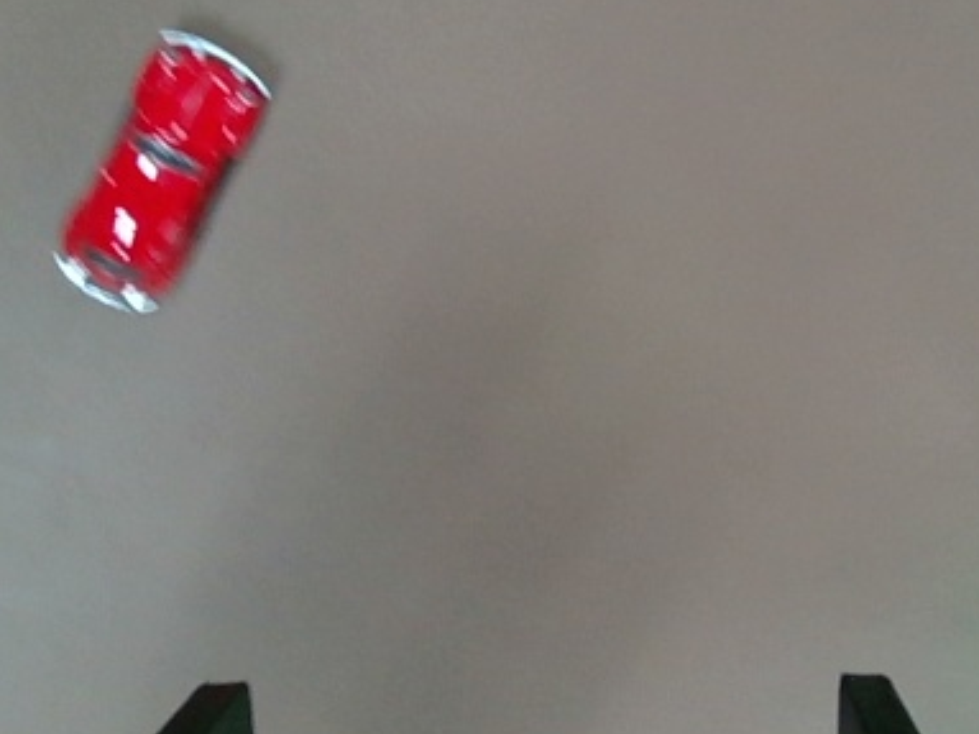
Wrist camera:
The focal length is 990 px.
How should the TCP move, along its own three axes, to reach the toy?
It's 0.17 m to the left, 0.10 m up and 0.24 m forward.
